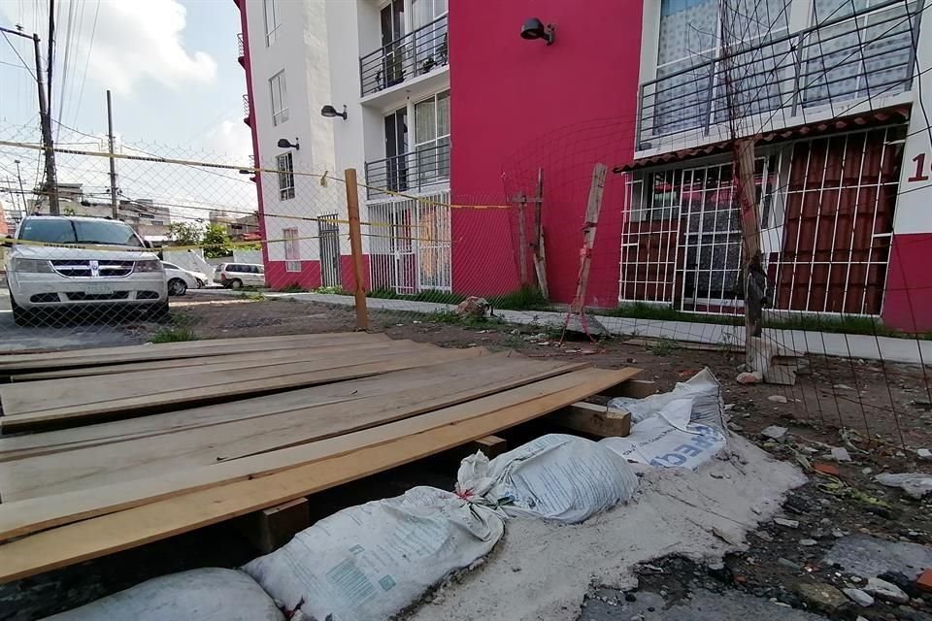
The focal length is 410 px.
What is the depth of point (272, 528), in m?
1.179
